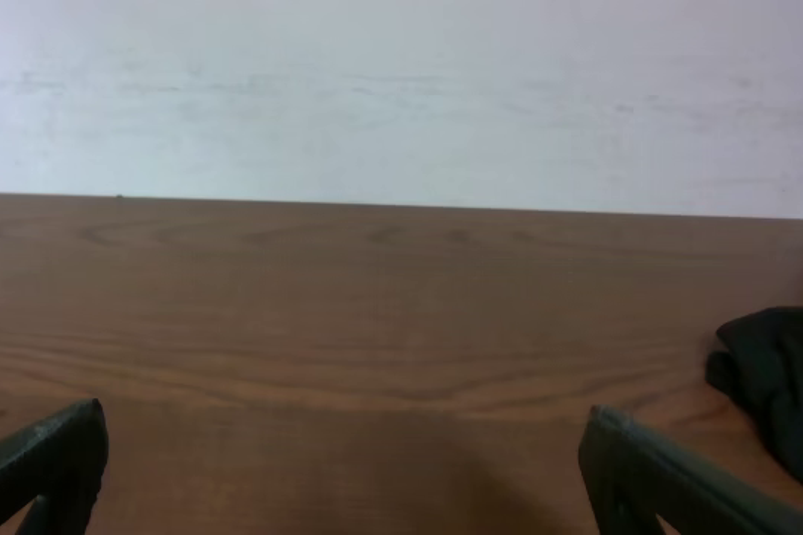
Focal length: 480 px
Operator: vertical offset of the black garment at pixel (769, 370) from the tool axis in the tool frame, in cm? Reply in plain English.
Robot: Shift 12.2 cm down.
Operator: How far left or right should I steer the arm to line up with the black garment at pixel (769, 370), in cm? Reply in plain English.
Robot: I'd say 27.8 cm to the right.
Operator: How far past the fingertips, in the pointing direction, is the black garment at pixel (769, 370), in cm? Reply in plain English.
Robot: Roughly 18.7 cm ahead of the tips.
